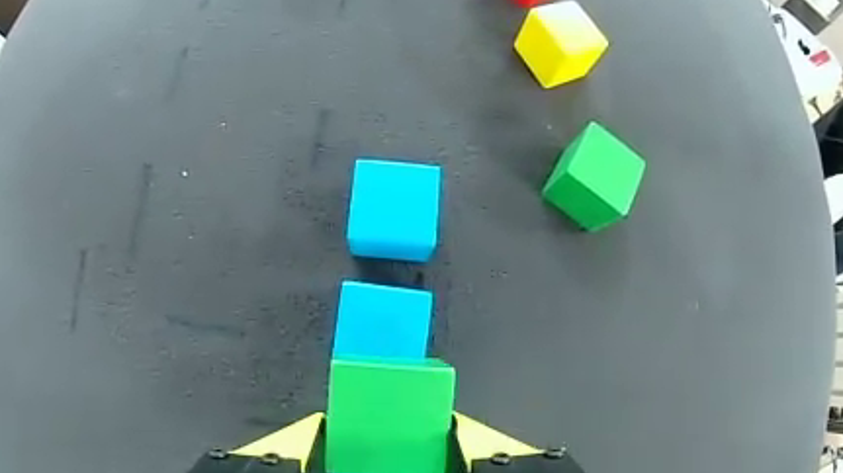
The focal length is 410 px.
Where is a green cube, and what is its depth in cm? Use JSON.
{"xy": [390, 409], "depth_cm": 9.8}
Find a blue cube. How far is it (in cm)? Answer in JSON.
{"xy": [394, 206], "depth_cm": 14.3}
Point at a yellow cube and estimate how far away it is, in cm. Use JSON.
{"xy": [558, 43], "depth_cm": 15.7}
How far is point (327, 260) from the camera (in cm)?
16.9
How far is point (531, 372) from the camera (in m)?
0.163
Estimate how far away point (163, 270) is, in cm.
16.8
